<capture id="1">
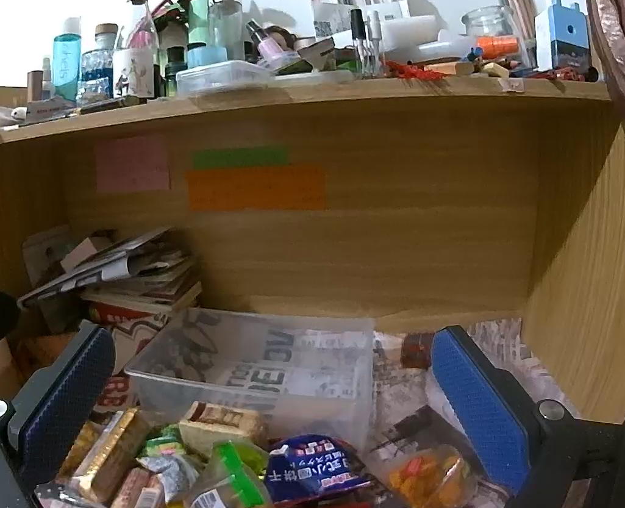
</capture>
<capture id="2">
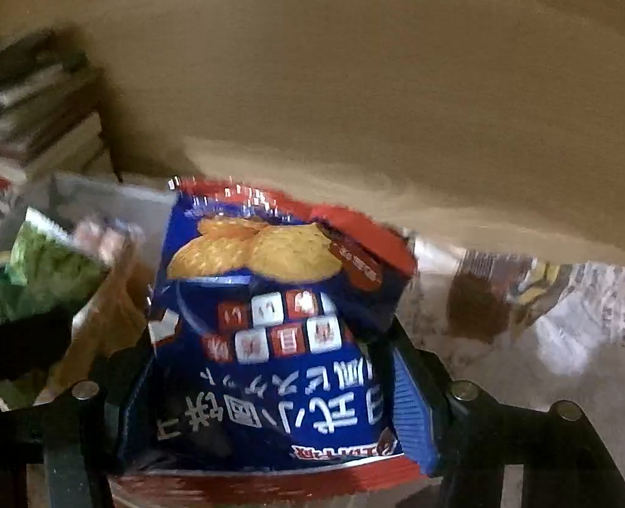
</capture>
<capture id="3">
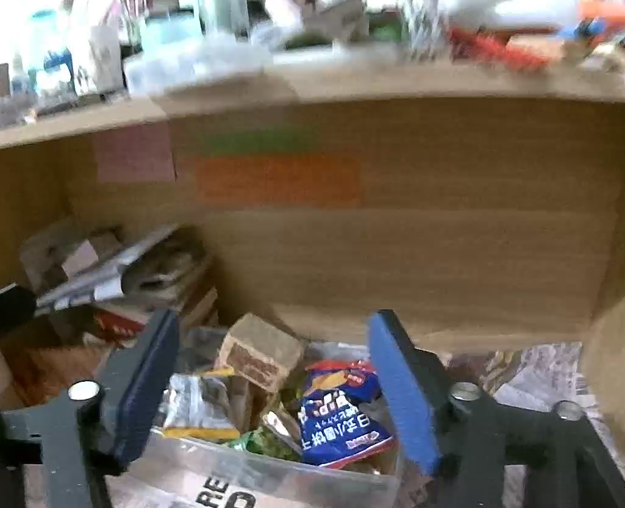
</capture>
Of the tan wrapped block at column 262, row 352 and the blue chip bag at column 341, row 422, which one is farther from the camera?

the tan wrapped block

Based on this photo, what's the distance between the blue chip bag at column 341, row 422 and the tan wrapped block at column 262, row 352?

~11.7 cm

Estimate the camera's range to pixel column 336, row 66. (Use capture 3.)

~15.9 cm

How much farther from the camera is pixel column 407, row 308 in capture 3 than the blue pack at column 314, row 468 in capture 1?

17.2 cm

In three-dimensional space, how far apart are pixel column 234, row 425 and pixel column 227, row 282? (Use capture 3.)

~23.3 cm

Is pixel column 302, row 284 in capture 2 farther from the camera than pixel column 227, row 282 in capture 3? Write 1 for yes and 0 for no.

0

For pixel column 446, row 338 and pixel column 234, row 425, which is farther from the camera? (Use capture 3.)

pixel column 446, row 338

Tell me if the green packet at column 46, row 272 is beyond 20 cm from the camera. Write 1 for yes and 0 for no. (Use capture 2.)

0

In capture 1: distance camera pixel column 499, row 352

~50.0 cm

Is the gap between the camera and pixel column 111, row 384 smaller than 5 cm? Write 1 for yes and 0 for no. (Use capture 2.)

0

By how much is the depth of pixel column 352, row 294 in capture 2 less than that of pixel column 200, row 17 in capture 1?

28.8 cm

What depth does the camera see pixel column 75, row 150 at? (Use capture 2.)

~25.4 cm

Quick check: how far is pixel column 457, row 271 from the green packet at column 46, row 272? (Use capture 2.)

~26.1 cm

